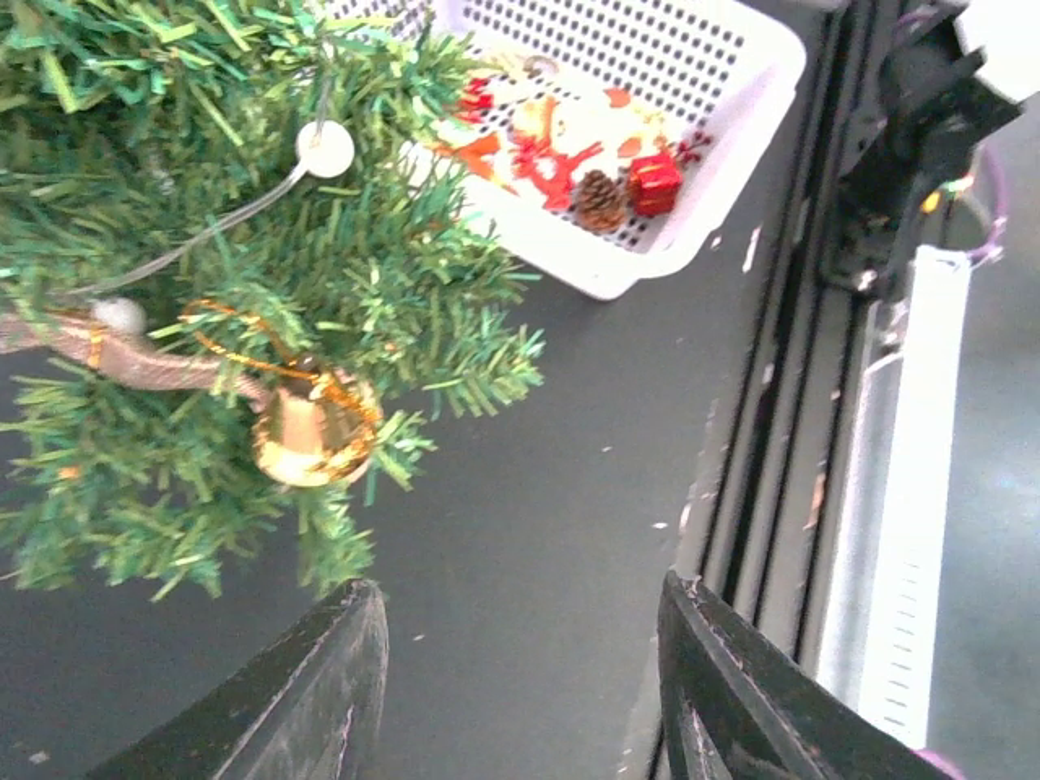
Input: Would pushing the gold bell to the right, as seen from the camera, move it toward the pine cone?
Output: yes
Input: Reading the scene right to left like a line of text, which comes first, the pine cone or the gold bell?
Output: the pine cone
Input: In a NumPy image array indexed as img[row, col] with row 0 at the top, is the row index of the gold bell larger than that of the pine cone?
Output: yes
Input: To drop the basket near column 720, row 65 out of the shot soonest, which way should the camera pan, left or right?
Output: left
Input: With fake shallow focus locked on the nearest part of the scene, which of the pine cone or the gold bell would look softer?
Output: the pine cone
